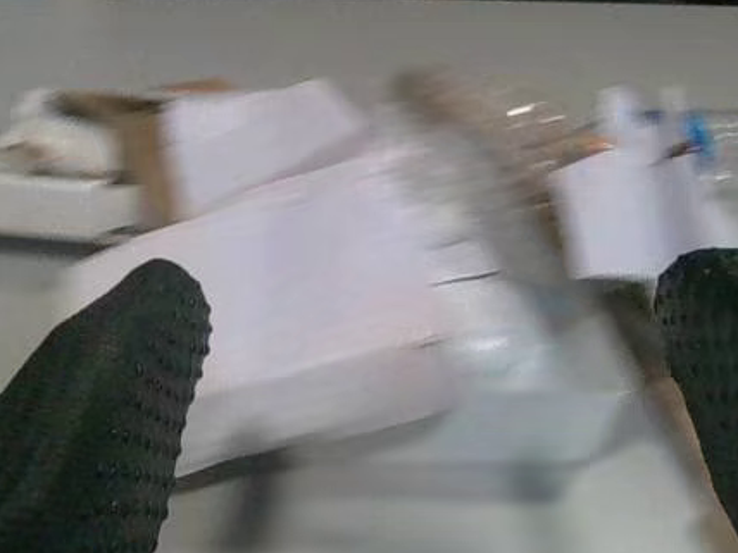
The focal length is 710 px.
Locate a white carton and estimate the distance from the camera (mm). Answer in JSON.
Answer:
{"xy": [300, 293], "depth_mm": 176}

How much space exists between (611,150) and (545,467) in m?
0.10

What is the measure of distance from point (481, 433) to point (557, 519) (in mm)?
30

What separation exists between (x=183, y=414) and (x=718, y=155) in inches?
14.09

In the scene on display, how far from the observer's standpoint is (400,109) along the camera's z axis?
0.863 ft

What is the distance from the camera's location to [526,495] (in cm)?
19.7

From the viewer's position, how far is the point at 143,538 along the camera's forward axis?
0.08 m

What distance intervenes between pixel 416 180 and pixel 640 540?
0.418ft

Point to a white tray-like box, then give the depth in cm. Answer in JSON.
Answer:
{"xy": [6, 190], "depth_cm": 23.7}

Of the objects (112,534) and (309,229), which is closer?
(112,534)

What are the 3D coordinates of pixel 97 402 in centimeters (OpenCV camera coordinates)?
(-2.6, 1.2, 6.8)

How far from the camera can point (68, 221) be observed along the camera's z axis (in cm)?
24.1

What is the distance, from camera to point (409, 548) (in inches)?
7.09

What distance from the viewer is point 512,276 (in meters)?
0.22

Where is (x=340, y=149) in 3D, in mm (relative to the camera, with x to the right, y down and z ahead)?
(-10, -44, 243)

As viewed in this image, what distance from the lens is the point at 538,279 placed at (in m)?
0.22

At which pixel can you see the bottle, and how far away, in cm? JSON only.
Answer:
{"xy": [714, 145], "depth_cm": 36.2}

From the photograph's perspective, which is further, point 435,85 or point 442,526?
point 435,85

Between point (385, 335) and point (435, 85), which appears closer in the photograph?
point (385, 335)

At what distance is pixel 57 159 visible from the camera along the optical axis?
0.26 meters
